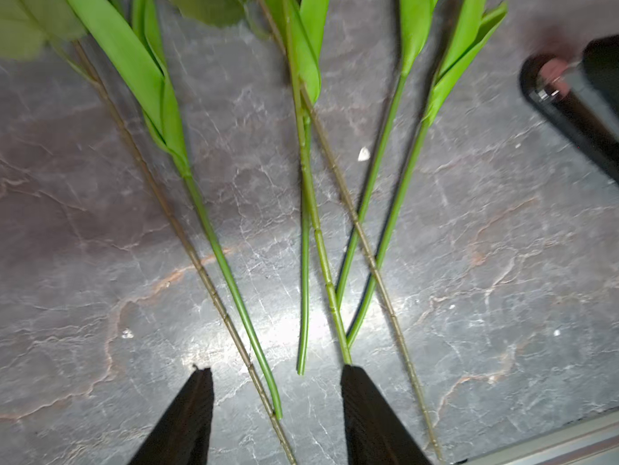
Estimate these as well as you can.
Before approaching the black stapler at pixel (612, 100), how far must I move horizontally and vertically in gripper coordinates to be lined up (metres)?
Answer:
Move 0.218 m right and 0.061 m up.
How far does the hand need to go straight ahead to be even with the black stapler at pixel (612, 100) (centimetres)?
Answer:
The black stapler at pixel (612, 100): 14.3 cm.
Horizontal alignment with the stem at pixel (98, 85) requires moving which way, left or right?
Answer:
Left, no doubt.
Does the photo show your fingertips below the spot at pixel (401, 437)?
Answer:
No.
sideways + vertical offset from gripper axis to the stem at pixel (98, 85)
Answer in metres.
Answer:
Go 0.106 m left and 0.071 m up.
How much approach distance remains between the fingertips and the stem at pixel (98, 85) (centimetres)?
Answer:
12.9 cm in the pointing direction.
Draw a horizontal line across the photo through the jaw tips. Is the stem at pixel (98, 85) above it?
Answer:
Yes.
